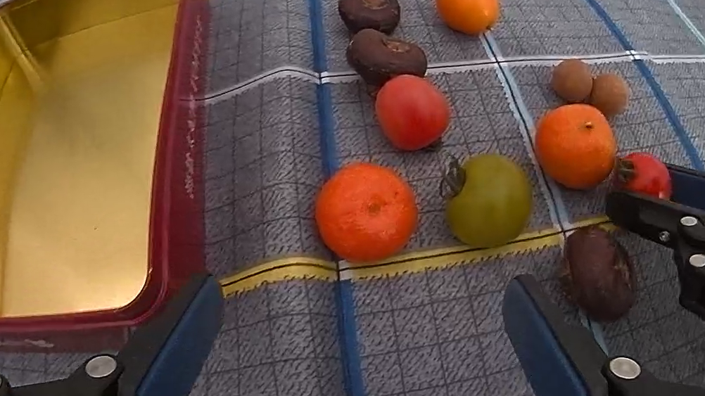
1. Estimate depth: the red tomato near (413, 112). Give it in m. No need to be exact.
0.19
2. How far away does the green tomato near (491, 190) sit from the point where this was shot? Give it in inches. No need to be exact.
6
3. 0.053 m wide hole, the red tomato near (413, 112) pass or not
Yes.
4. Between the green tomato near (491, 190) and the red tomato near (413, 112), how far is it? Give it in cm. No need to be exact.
5
